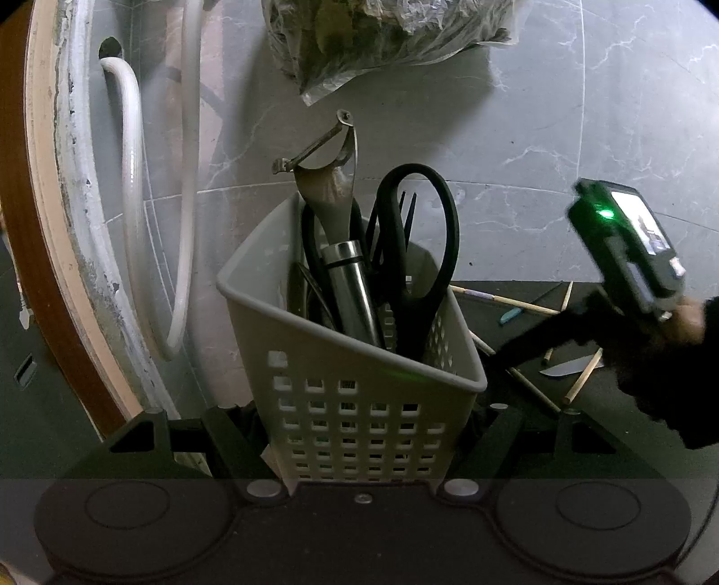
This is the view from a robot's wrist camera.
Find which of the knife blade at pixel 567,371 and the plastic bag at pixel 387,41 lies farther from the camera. The knife blade
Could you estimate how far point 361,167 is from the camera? 38.4cm
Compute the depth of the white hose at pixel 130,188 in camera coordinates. 20.9cm
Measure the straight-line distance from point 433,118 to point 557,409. 34.7cm
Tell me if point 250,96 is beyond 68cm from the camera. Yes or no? No
